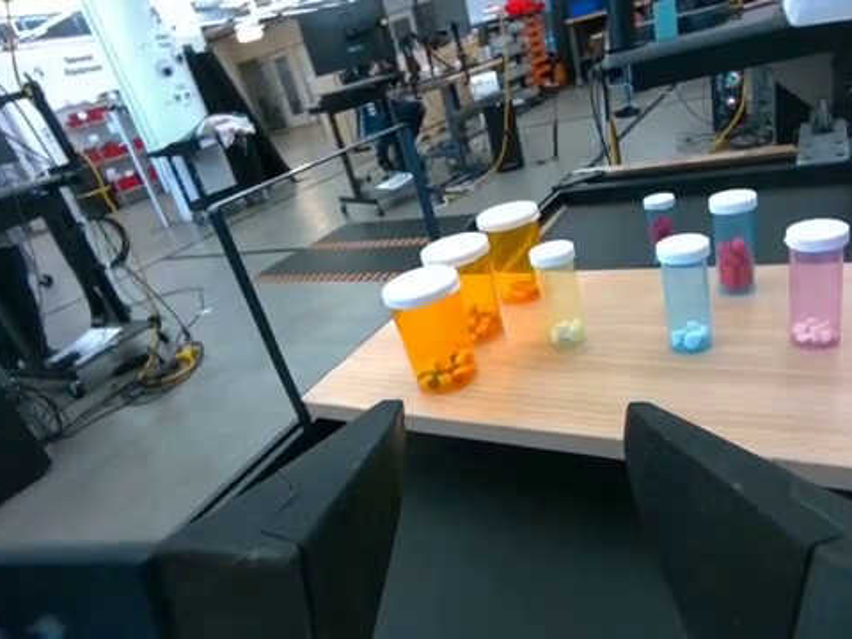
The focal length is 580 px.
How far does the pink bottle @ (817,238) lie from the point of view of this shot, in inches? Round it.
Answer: Roughly 11 inches.
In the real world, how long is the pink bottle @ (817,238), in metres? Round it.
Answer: Roughly 0.06 metres.
